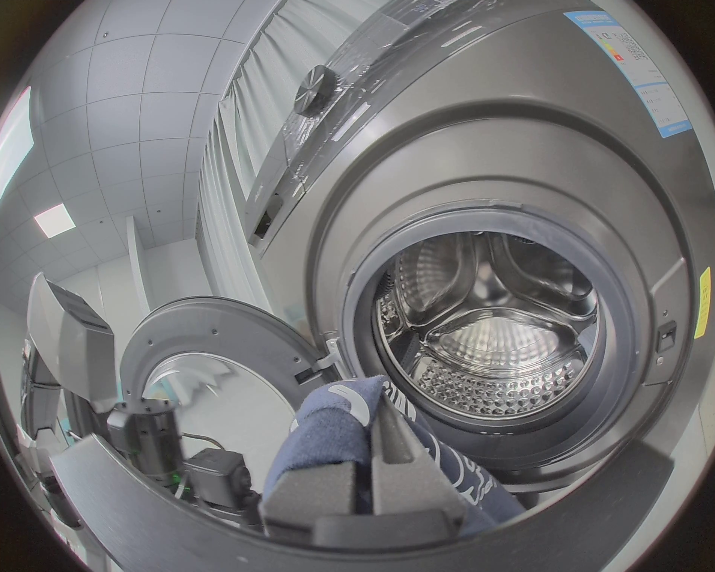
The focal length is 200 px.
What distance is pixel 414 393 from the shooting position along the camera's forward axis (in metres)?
0.301

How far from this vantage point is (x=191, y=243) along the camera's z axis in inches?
127.28

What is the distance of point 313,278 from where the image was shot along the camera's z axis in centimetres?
27.6

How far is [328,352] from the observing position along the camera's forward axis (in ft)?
1.025

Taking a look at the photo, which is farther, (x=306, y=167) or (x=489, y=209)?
(x=306, y=167)

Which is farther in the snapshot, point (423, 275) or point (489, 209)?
point (423, 275)

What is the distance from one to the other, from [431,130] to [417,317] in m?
0.473

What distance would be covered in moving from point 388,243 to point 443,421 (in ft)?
0.974

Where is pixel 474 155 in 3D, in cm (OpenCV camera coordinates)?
(8.3, -9.3, 10.9)

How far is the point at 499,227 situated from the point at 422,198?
0.064m

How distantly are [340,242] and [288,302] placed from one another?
173 millimetres

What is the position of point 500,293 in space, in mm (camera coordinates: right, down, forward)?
(302, 16, 356)

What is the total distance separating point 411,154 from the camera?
0.137 meters

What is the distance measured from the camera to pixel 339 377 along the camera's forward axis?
12.14 inches

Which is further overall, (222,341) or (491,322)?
(491,322)

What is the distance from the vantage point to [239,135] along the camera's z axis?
46.79 inches

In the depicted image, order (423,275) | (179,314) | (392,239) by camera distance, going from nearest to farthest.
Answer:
(392,239)
(179,314)
(423,275)

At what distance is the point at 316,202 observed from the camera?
0.208 m

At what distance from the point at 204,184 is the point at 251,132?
131.3cm

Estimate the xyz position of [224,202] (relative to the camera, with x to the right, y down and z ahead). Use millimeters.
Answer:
(-1150, -725, 1408)

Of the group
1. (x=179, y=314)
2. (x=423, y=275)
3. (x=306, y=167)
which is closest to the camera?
(x=306, y=167)

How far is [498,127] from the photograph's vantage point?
0.089 metres

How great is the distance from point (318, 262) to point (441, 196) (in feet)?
0.567
